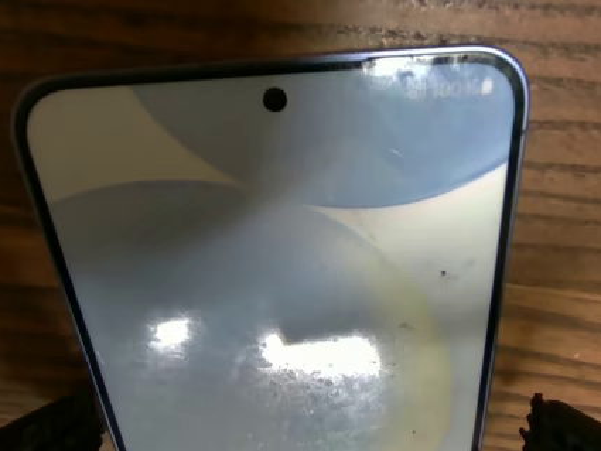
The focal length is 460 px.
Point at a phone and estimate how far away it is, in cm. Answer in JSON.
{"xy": [275, 197], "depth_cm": 7.6}
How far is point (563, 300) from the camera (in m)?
0.093
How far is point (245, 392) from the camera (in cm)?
9.4
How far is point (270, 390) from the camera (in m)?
0.094
